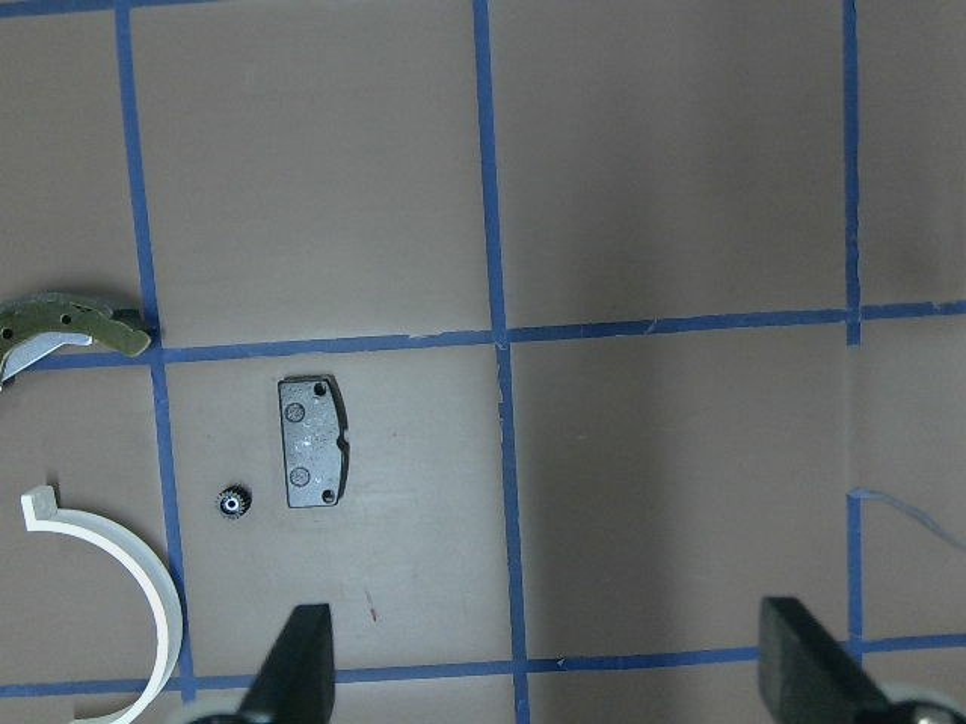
<question>Would the hand remain short of the small silver bearing gear following a 24 cm forward move along its axis? Return a boolean.</question>
<answer>True</answer>
<question>How far do I shift left or right to line up with the small silver bearing gear?</question>
<answer>Left 18.9 cm.</answer>
